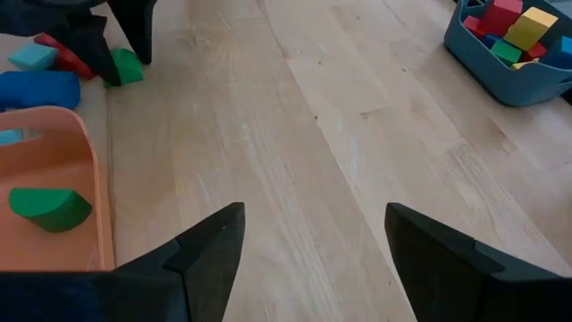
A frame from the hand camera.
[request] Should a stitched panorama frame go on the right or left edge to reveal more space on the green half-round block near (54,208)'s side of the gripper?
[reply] Left
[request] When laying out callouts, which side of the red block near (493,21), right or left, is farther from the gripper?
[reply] Right
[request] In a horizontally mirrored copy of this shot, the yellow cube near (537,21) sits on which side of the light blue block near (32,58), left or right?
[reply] Left
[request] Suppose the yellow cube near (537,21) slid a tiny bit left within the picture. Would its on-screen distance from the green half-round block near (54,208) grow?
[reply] No
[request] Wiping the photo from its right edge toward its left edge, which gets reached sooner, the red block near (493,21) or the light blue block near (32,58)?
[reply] The red block
